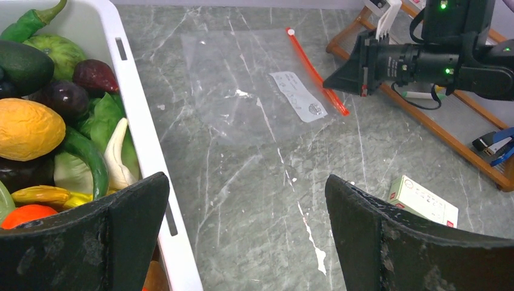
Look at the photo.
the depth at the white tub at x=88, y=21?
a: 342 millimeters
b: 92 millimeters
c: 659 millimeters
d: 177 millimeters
a
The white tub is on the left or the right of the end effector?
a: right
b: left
b
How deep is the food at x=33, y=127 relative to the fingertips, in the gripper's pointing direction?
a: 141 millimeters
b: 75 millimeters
b
